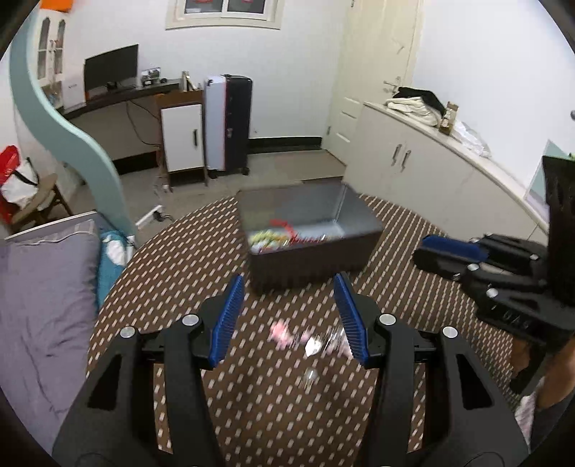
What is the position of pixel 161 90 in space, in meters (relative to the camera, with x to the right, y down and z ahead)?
(-0.812, -0.841, 1.064)

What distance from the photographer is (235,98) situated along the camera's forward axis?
1313 millimetres

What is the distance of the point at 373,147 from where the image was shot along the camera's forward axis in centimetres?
117.7

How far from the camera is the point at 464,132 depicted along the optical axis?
0.866 metres

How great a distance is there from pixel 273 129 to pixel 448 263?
2.280 m

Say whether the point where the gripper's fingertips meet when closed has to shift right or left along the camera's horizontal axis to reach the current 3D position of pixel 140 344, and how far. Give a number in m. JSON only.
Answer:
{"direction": "left", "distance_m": 0.053}

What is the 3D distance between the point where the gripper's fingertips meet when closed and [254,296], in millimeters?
99

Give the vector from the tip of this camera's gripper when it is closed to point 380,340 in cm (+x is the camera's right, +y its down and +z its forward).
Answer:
(3.3, 0.8, -6.4)

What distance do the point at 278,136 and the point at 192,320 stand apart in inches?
92.93

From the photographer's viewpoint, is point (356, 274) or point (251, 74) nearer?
point (356, 274)

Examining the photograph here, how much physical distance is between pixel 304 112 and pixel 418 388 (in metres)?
2.409

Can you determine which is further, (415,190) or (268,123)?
(268,123)

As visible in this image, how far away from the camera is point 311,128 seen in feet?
7.596

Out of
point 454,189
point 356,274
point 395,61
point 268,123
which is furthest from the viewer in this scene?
point 268,123

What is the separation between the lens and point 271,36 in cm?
148.3

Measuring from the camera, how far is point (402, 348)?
58 mm

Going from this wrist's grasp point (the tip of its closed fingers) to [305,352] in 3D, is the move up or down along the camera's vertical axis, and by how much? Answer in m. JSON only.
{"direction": "down", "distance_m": 0.082}

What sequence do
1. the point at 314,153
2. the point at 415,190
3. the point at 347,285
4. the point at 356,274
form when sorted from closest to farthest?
the point at 347,285, the point at 356,274, the point at 415,190, the point at 314,153

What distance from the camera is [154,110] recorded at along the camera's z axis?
1492 mm

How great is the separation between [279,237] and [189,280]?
0.119 meters

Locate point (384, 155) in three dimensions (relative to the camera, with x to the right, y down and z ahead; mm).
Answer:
(534, -370, 1117)

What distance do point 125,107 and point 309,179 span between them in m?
1.779

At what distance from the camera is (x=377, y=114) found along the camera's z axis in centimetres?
108.5

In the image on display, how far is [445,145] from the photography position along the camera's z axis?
2.483 ft

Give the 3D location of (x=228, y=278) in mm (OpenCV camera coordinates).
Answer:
(-64, 60, 225)

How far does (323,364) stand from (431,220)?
1.006 meters

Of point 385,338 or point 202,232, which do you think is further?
point 202,232
